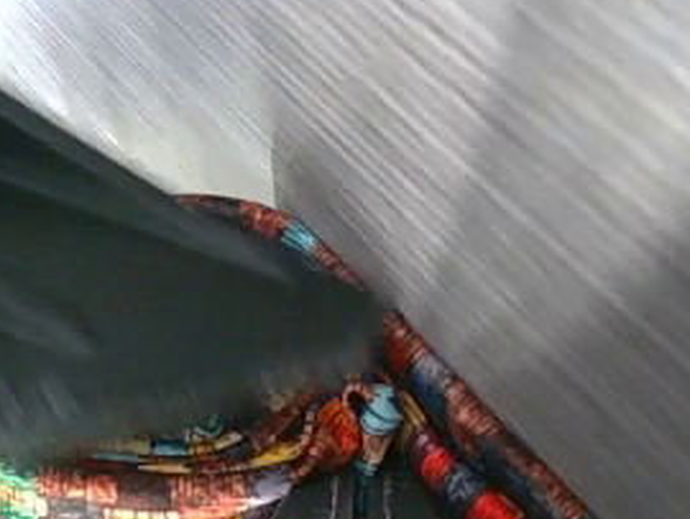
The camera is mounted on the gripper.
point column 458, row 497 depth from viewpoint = 12.2cm
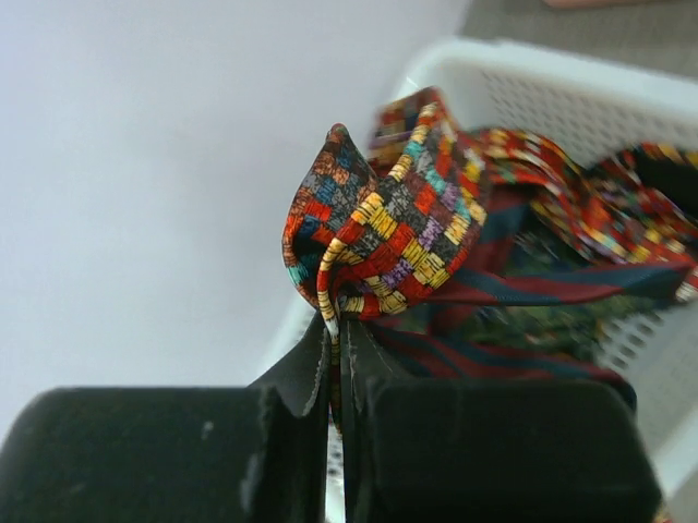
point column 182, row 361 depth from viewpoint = 33.0cm
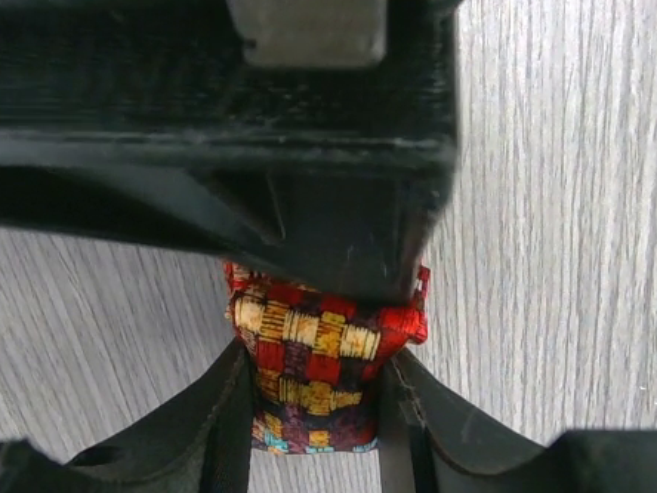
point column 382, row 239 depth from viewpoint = 9.1cm
